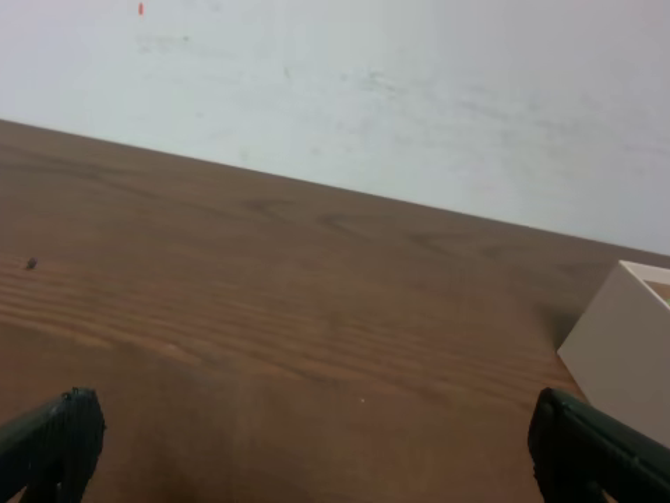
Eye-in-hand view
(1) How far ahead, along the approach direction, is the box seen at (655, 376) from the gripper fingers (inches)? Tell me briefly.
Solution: 6.6 inches forward.
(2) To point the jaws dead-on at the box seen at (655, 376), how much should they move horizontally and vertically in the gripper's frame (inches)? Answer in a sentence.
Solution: It's 9.4 inches right and 5.5 inches down.
